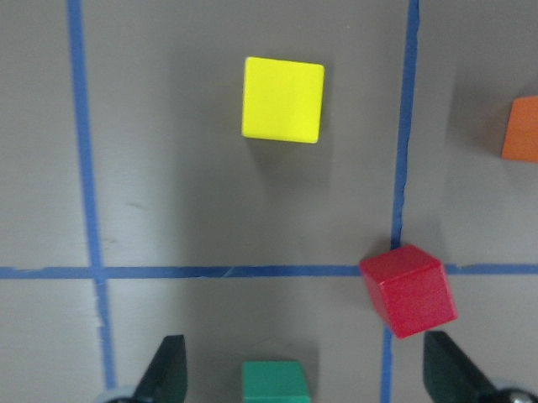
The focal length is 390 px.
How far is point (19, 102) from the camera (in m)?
0.281
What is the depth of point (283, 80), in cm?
24.6
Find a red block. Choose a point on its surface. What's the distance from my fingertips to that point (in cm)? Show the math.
Where the fingertips would meet: at (301, 342), depth ≈ 16.0 cm
Red block: at (406, 281), depth ≈ 27.9 cm
Forward = object depth - fingertip depth = 27.9 - 16.0 = 11.9 cm
Right of the fingertips ≈ 8.4 cm
Down from the fingertips ≈ -0.1 cm
Total distance = sqrt(forward^2 + right^2 + down^2) = sqrt(11.9^2 + 8.4^2 + (-0.1)^2) = 14.6 cm
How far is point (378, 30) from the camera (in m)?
0.291
